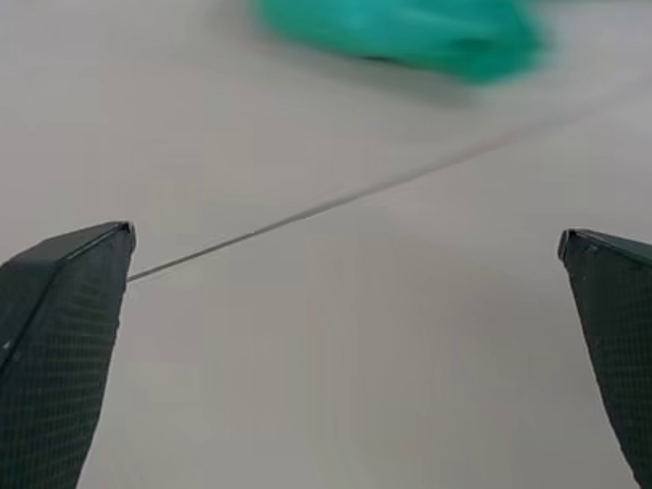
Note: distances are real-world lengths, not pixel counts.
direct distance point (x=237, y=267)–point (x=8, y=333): 136 millimeters.
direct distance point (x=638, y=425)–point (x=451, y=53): 215 millimeters.
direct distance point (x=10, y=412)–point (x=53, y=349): 9 millimeters.
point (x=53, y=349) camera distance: 69 millimeters.
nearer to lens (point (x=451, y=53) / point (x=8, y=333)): Point (x=8, y=333).
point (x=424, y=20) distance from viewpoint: 270 millimeters.
